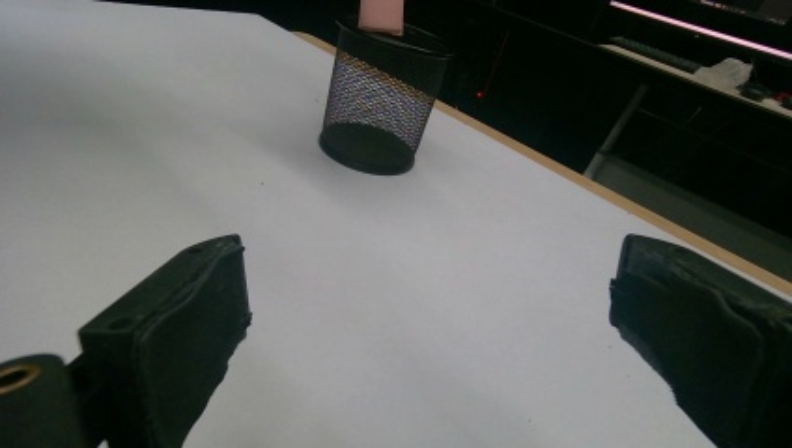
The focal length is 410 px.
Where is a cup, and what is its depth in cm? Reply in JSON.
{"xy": [389, 68], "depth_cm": 27.2}
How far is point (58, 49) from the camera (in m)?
0.35
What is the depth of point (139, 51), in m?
0.39
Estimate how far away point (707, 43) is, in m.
1.27
